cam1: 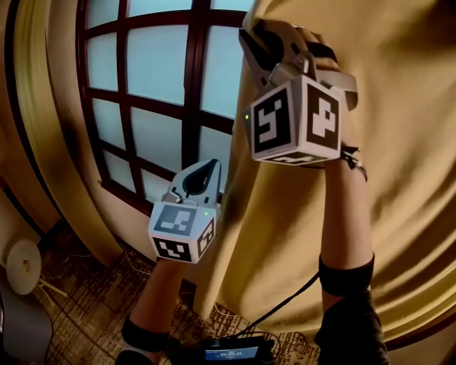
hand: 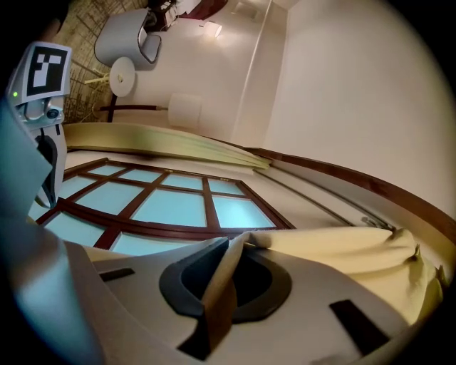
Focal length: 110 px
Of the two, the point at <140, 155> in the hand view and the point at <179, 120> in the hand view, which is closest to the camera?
The point at <140, 155> in the hand view
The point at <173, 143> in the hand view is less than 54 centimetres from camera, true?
No
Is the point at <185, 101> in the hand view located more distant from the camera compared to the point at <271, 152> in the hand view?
Yes
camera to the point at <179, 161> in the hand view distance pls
98.1 centimetres
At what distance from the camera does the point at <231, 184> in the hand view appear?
75.7 centimetres
